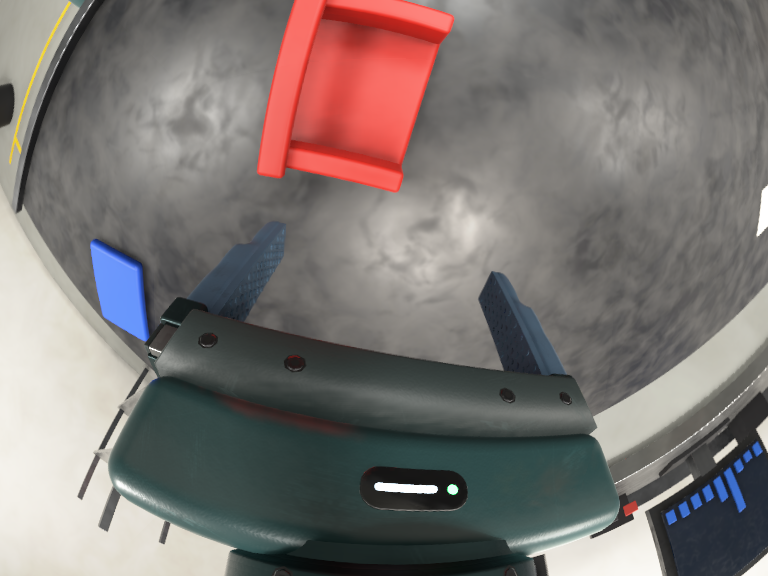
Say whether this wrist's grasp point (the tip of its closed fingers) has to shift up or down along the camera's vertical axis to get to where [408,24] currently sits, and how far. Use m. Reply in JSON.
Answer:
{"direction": "up", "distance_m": 0.135}

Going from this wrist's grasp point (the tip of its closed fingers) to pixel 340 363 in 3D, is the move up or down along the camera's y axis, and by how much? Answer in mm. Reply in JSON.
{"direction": "down", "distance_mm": 30}

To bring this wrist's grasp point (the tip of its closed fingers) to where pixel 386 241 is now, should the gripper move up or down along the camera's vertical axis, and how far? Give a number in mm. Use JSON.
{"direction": "up", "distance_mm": 24}

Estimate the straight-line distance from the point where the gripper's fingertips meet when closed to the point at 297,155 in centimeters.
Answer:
8.5

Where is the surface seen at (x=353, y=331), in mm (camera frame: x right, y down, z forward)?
(-30, 43, 289)

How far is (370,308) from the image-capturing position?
27.3 cm

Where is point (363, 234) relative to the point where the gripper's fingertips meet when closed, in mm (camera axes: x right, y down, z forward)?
(-19, -29, 79)

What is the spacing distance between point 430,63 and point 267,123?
11.2 centimetres

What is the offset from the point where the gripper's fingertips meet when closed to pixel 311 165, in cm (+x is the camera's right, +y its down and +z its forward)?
(-4.6, -6.0, 0.9)

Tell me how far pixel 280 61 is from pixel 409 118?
0.092 meters

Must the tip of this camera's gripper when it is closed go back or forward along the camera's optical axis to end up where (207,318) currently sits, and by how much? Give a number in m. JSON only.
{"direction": "back", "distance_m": 0.091}

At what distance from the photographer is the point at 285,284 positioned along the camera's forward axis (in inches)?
10.20

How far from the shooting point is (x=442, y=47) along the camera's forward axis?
0.491 ft

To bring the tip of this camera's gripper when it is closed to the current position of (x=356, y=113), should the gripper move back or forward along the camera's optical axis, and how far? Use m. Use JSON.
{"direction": "forward", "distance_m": 0.020}

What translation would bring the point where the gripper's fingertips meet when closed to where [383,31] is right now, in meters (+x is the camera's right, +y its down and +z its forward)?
(-0.003, -0.153, -0.013)

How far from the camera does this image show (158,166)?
0.190 m

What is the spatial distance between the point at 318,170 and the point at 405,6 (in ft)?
0.369

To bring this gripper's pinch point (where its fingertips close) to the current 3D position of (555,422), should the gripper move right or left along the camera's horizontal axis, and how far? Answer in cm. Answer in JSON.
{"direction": "right", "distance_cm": 4.0}

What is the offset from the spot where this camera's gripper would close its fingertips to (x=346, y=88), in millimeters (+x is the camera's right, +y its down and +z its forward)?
(-27, -119, 10)

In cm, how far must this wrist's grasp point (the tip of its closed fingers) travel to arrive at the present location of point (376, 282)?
10.5
